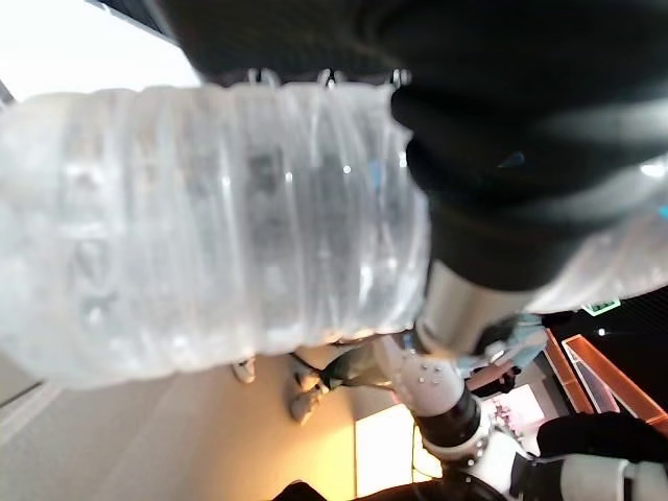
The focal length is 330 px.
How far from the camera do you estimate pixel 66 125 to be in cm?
7.5

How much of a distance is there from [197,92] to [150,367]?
0.264ft

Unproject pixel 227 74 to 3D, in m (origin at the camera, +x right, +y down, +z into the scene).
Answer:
(-0.023, -0.039, 0.065)

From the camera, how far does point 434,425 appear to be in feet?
1.016

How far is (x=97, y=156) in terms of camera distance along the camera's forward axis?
0.072 meters

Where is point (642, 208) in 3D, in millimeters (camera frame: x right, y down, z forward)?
(63, -12, 68)

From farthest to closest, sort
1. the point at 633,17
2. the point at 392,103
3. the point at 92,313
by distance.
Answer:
1. the point at 92,313
2. the point at 392,103
3. the point at 633,17

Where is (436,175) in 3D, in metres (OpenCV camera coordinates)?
(0.018, -0.018, 0.062)

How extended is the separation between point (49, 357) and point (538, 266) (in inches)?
4.94

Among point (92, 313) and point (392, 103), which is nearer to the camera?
point (392, 103)

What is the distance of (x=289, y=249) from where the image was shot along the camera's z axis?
82 millimetres

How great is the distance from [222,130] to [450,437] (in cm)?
33.6

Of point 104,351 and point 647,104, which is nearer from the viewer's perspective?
point 647,104

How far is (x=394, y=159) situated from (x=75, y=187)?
73mm

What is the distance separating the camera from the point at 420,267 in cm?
8.9

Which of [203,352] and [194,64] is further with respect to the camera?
[203,352]

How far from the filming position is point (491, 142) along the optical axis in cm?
5.2

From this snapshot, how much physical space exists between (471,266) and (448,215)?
0.013 meters

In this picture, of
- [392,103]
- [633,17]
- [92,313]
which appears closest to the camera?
[633,17]

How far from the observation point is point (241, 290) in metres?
0.085

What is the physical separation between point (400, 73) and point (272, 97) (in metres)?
0.036

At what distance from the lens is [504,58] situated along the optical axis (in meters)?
0.044

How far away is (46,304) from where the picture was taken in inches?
3.24
